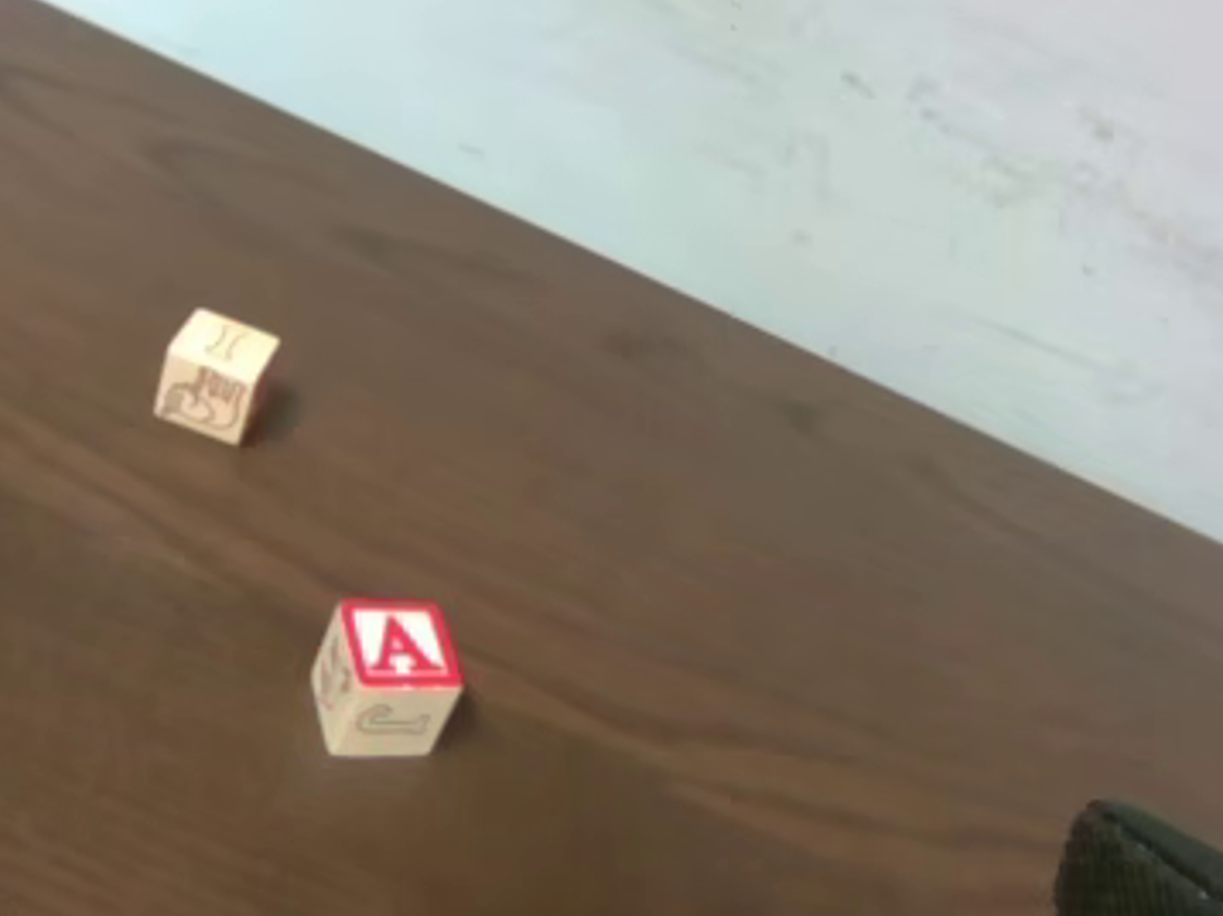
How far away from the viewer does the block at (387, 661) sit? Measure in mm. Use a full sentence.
The camera is separated from the block at (387, 661) by 289mm.

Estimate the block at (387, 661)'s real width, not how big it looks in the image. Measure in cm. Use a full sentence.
The real width of the block at (387, 661) is roughly 4.2cm.

